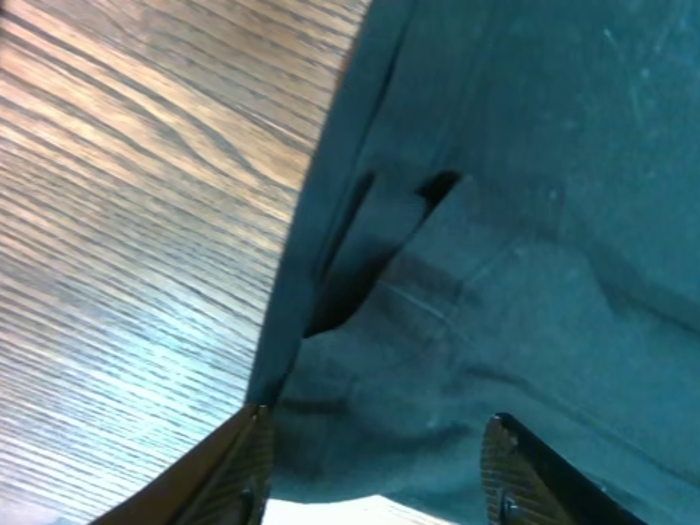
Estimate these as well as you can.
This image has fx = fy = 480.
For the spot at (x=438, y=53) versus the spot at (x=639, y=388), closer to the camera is the spot at (x=438, y=53).
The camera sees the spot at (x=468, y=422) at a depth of 17.0 centimeters.
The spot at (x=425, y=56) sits 13.4 centimeters from the camera.
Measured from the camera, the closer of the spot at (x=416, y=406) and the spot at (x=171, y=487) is the spot at (x=171, y=487).
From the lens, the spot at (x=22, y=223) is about 14.8 centimeters away.
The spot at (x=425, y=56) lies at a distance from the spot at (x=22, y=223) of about 13.0 centimeters.
